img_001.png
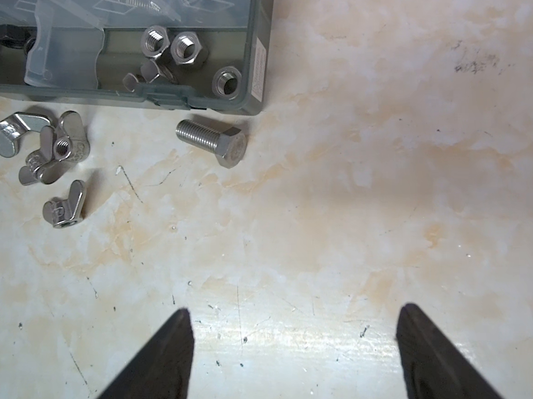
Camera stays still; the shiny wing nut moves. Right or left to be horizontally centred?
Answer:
right
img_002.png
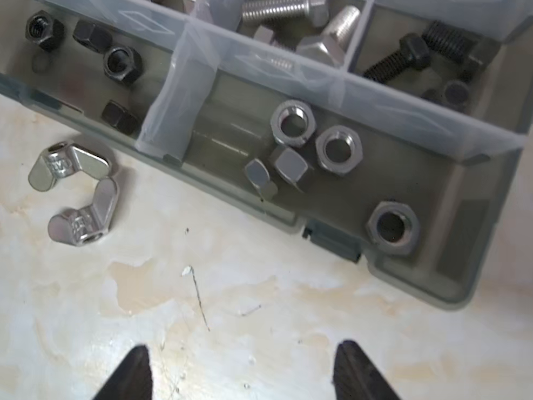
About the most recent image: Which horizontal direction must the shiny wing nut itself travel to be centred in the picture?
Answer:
right
